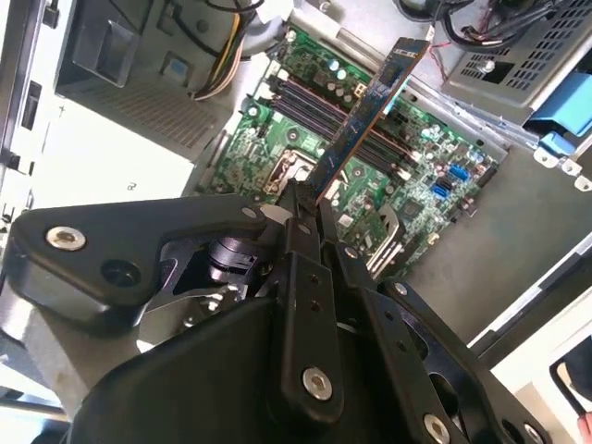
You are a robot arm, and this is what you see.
Question: Can you tell how far the spot at <154, 221> is from the camera in meters?
Answer: 0.085 m

Question: depth check: the spot at <40, 410> beyond the spot at <508, 176>? Yes or no?
Answer: Yes

Question: Give the 3D distance separating the spot at <475, 24> and the spot at <154, 221>. [meters]
Answer: 0.336 m

Question: What distance is the spot at <563, 145> from the camera at in meters?
Answer: 0.206 m

Question: Find the depth of the spot at <15, 192>. [meters]
Answer: 0.214 m

Question: how far is it the spot at <15, 192> to the spot at <508, 176>
[meters]
Answer: 0.396 m

Question: In this picture, how far from the camera is the spot at <475, 24> in meters?
Answer: 0.308 m

